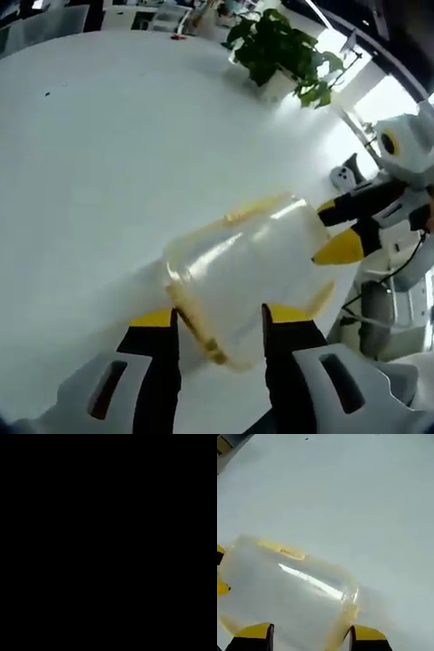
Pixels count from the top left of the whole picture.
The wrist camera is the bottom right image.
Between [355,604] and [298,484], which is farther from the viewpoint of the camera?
[298,484]

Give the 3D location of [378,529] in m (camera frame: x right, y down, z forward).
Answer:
(0.074, -0.018, 0.201)

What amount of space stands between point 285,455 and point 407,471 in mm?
321

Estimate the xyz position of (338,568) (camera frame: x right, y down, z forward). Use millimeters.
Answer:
(18, 34, 195)

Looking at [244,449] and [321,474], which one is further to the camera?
[244,449]

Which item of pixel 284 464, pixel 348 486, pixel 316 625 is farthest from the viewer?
pixel 284 464

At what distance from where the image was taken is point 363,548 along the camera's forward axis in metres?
0.197

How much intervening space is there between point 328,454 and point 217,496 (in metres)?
0.416

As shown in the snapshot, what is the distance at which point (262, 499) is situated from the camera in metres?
0.308

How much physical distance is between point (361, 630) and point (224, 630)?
0.881 feet

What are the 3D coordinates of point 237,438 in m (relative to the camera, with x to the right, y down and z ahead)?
(-2.479, -3.222, 3.082)

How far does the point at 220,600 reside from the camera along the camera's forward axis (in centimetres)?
23.2

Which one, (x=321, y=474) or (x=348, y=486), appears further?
(x=321, y=474)

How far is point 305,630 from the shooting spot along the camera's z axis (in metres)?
0.169

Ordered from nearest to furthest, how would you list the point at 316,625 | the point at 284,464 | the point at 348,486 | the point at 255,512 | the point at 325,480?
the point at 316,625, the point at 348,486, the point at 325,480, the point at 255,512, the point at 284,464

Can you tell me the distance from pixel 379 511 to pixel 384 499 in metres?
0.026

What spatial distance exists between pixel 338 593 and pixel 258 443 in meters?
0.687

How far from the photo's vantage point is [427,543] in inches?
6.76

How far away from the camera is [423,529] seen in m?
0.180

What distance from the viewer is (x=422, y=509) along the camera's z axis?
192 mm

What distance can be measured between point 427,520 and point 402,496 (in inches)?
2.18

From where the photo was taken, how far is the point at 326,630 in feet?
0.531

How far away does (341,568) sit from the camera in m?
0.194
